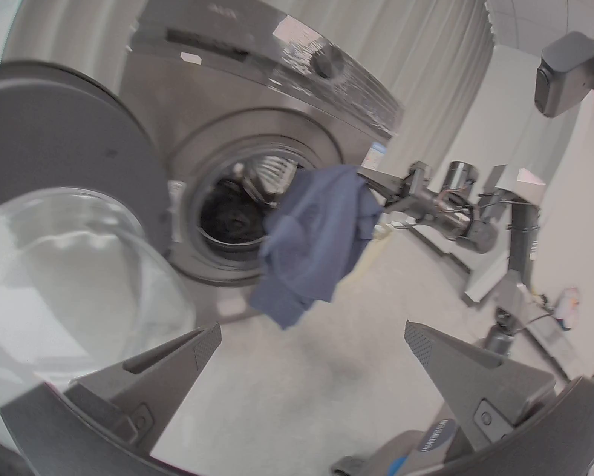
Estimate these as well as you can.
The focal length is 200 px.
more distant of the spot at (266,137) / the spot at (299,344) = The spot at (299,344).
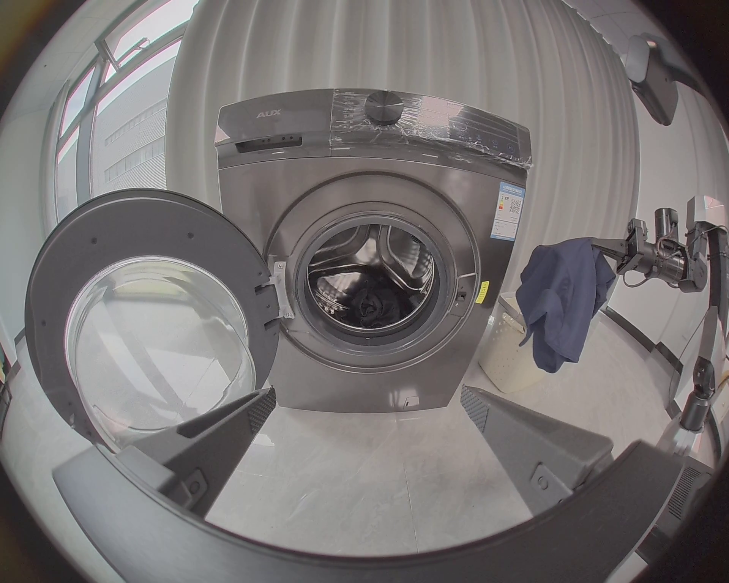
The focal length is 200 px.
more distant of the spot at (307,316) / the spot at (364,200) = The spot at (307,316).
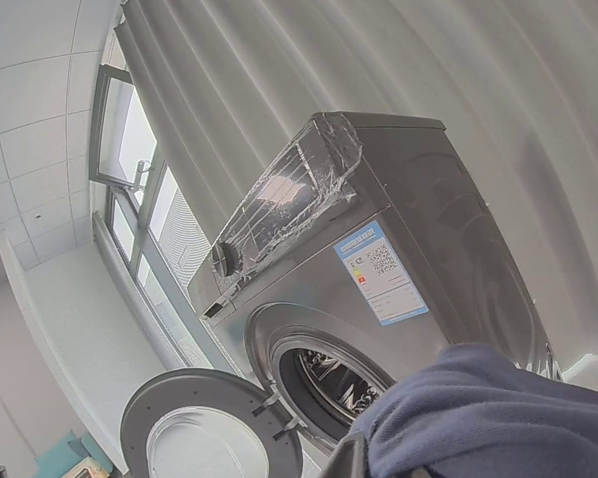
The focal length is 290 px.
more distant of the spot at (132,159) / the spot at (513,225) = The spot at (132,159).
